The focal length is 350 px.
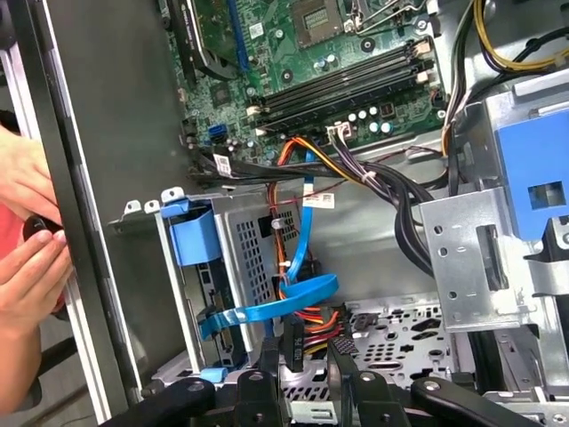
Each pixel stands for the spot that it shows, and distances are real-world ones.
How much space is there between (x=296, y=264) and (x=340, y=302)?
9.5 cm

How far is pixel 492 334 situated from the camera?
6.81 inches

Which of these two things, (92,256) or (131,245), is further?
(131,245)

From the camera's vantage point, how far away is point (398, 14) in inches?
10.88

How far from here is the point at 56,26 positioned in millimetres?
229

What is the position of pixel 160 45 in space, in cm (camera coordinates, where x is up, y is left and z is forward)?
(17.7, 12.6, 36.1)

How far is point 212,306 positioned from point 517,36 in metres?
0.296

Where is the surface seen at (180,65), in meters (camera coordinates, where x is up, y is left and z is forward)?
(0.160, 0.108, 0.369)

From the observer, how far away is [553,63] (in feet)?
0.705

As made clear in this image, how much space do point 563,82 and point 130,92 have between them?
296 millimetres

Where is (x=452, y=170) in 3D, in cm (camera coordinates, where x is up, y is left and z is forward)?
(3.0, -10.8, 22.2)

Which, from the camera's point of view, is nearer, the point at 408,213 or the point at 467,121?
the point at 467,121

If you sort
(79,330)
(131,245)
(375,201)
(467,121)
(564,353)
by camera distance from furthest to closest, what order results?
(79,330)
(375,201)
(131,245)
(467,121)
(564,353)

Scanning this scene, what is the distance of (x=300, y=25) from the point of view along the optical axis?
31.5 centimetres

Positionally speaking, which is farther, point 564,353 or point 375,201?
point 375,201

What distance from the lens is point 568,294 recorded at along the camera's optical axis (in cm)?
14.1

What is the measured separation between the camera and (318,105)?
309mm

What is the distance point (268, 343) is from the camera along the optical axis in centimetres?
15.3

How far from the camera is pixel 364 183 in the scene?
10.16 inches

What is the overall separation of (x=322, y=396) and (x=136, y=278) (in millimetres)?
163

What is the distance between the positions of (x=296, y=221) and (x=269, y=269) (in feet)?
0.220

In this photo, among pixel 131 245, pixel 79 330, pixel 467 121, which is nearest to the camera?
pixel 467 121

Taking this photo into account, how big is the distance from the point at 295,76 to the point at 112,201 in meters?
0.192
